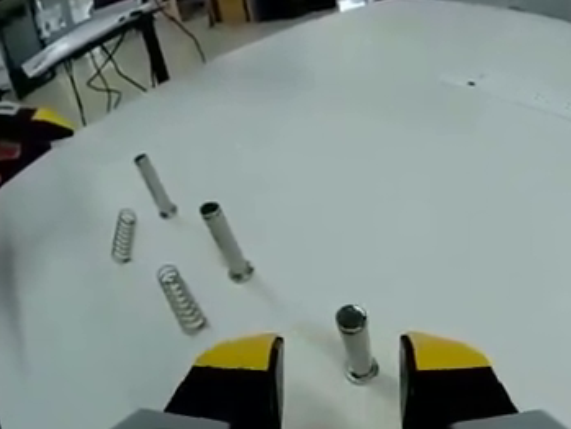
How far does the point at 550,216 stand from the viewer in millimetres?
192

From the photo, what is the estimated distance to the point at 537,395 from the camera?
118mm

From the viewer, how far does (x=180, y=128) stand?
419mm

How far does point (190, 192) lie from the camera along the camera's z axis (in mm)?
308

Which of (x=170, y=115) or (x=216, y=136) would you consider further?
(x=170, y=115)

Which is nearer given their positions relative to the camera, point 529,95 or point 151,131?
point 529,95

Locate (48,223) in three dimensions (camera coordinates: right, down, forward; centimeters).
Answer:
(-27.4, 1.6, 33.0)

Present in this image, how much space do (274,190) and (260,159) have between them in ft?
0.17

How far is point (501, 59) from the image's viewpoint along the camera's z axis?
411 mm

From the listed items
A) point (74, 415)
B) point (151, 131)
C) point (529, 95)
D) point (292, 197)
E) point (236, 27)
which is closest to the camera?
point (74, 415)

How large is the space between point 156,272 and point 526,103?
40.7 cm

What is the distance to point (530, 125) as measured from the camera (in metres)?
0.28

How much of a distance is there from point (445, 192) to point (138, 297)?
237 mm

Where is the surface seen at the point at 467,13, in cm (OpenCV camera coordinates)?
(43.6, -49.3, 66.1)

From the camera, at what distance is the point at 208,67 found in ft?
2.02

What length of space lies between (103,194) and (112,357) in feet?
0.68

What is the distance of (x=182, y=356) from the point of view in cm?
18.6

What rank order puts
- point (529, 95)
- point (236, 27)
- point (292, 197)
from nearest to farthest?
1. point (292, 197)
2. point (529, 95)
3. point (236, 27)

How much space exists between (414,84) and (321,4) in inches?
191.77

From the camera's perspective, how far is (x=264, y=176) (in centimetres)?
30.1

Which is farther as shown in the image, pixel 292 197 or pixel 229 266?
pixel 292 197

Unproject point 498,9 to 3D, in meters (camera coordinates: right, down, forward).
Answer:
(0.571, -0.563, 0.694)

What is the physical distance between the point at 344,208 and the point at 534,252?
137 millimetres
